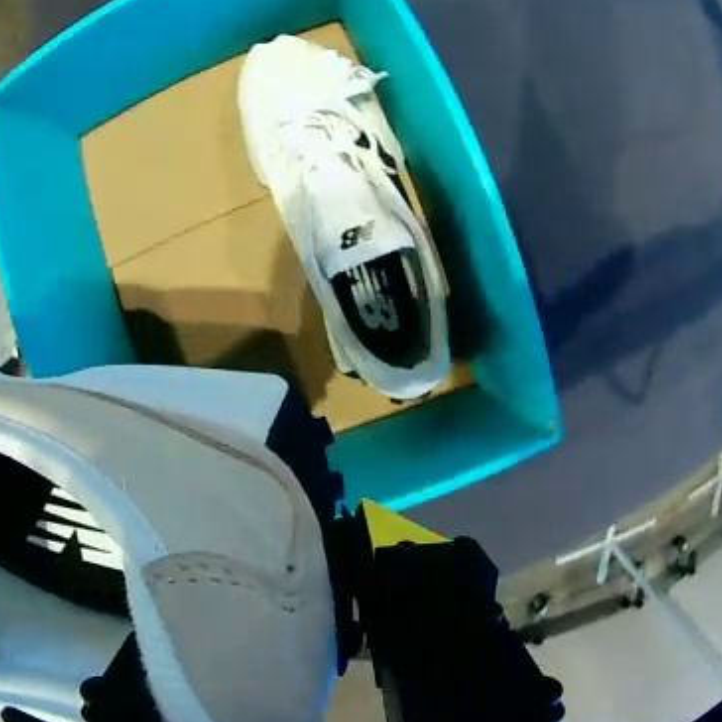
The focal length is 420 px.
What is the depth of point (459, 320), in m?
0.34
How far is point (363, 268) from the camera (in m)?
0.30
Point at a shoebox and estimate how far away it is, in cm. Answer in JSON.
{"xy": [139, 242], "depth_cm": 34.4}
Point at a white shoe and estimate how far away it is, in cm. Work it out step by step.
Position in the image: (324, 151)
Edge pixels: (288, 235), (406, 199)
Size in the image = sqrt((406 - 288)**2 + (235 - 199)**2) = 123 px
Actual size ~ 7.3 cm
Depth = focal length * actual size / size in the image = 420 * 7.3 / 123 = 24.9 cm
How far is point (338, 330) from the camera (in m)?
0.26
